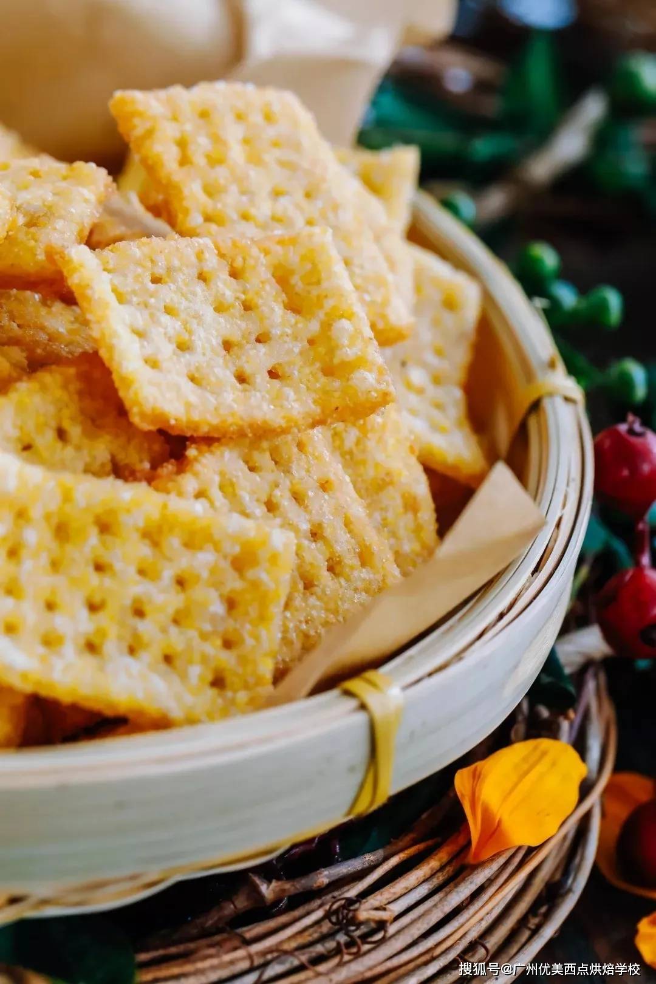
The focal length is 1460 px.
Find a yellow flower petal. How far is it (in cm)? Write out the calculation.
Pixel: (519, 794)
Endpoints: (469, 831), (576, 752)
Apparent size = sqrt((576 - 469)^2 + (831 - 752)^2) = 133 px
Actual size ≈ 2.2 cm
Distance = focal length * actual size / apparent size = 1460 * 2.2 / 133 = 24.2 cm
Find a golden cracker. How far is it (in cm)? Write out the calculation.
Pixel: (231, 333)
Endpoints: (78, 300), (384, 368)
Apparent size = sqrt((384 - 78)^2 + (368 - 300)^2) = 313 px
Actual size ≈ 5.0 cm
Distance = focal length * actual size / apparent size = 1460 * 5.0 / 313 = 23.3 cm
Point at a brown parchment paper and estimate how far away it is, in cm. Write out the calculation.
Pixel: (427, 585)
Endpoints: (271, 704), (531, 499)
Apparent size = sqrt((531 - 271)^2 + (704 - 499)^2) = 331 px
Actual size ≈ 5.1 cm
Distance = focal length * actual size / apparent size = 1460 * 5.1 / 331 = 22.5 cm
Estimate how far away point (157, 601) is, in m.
0.214
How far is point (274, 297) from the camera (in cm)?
24.0
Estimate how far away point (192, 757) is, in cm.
19.6
